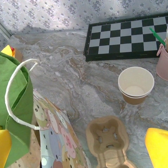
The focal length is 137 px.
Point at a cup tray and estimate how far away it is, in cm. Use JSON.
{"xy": [107, 138], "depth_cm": 40.0}
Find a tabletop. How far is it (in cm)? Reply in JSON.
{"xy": [69, 73], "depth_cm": 56.7}
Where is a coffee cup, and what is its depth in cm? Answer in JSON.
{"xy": [136, 87], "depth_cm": 43.3}
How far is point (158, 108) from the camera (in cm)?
40.2
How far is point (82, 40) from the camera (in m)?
0.642
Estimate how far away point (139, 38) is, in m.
0.496
